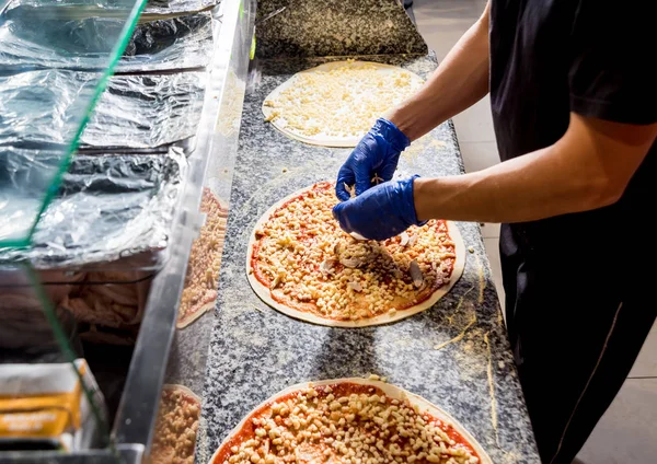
[INFO] length (the uncooked pizza with toppings at (347,265)): 0.33 m
[INFO] range to the uncooked pizza with toppings at (347,265): 1.35 m
[INFO] camera depth of the blue latex glove at (380,210): 1.24 m
